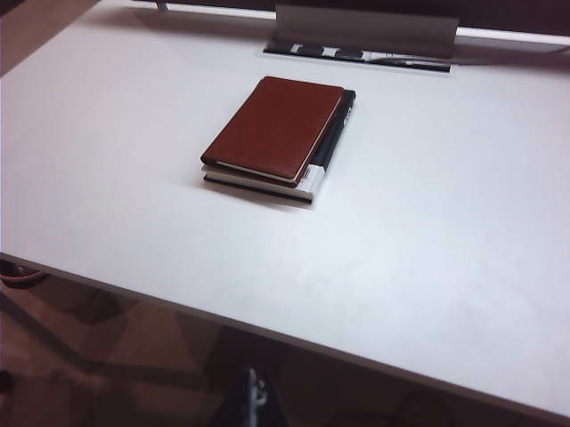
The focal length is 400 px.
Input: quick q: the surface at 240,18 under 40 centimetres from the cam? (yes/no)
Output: no
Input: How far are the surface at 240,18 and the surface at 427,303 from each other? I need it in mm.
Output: 788 millimetres
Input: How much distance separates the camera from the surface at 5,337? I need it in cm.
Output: 129.8 centimetres
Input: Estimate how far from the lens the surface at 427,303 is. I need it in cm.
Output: 46.7 centimetres
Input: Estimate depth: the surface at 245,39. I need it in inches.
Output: 34.8 inches
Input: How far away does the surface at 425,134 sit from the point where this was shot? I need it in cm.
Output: 65.1 centimetres
